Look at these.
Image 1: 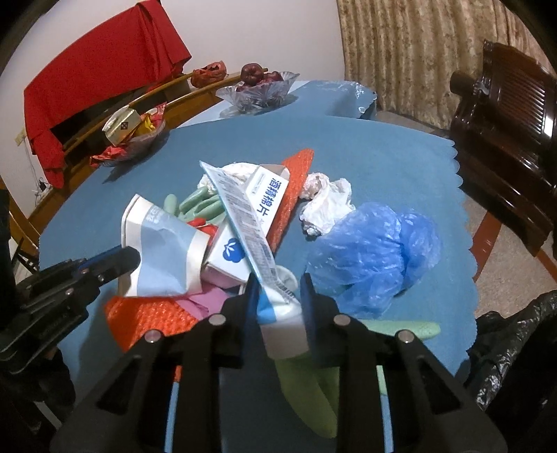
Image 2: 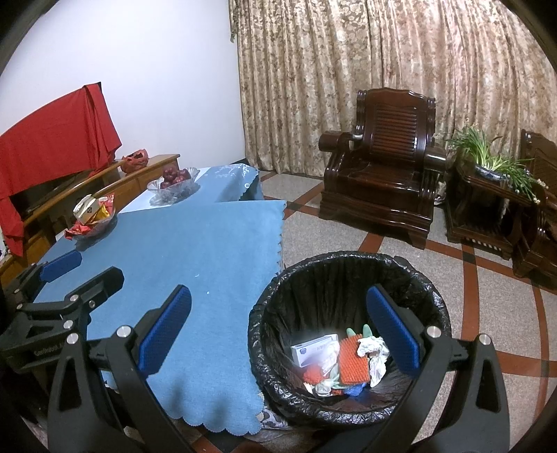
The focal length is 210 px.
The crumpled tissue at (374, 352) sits 38.9 centimetres from the camera.
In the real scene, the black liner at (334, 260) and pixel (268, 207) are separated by 33.3 centimetres, point to point.
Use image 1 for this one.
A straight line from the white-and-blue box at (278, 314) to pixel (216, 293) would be 5.7 centimetres long.
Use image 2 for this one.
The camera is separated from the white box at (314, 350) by 44.1 centimetres.
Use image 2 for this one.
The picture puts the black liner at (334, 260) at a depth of 42.2 centimetres.
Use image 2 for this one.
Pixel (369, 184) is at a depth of 123.1 centimetres.
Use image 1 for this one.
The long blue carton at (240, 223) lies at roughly 14.3 centimetres from the camera.
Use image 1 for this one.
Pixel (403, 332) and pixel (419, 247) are 7.8 centimetres apart.
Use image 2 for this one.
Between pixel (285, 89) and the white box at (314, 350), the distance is 241.6 centimetres.
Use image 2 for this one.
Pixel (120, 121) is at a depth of 131.3 centimetres.
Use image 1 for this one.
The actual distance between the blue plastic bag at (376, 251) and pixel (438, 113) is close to 205.3 centimetres.
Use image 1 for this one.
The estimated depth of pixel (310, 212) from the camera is 21.0 centimetres.
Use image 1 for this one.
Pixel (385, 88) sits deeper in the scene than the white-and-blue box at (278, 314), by 148.6 centimetres.
